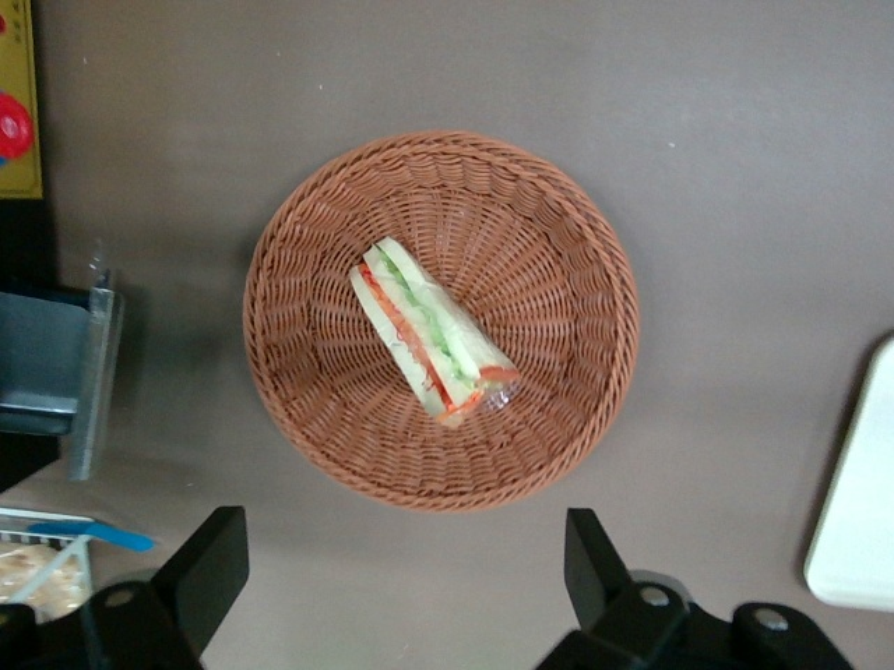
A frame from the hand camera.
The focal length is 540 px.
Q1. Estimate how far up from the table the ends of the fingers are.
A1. approximately 0.299 m

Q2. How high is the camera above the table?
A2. approximately 0.439 m

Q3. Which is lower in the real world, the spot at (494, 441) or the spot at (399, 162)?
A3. the spot at (494, 441)

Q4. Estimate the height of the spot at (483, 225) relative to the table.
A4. approximately 0.016 m

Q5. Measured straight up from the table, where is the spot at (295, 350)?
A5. approximately 0.028 m

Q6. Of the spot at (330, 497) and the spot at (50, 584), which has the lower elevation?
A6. the spot at (330, 497)

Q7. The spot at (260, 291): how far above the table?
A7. approximately 0.058 m

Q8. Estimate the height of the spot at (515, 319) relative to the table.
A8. approximately 0.019 m

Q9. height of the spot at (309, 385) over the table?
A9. approximately 0.028 m

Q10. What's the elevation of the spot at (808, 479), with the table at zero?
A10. approximately 0.000 m

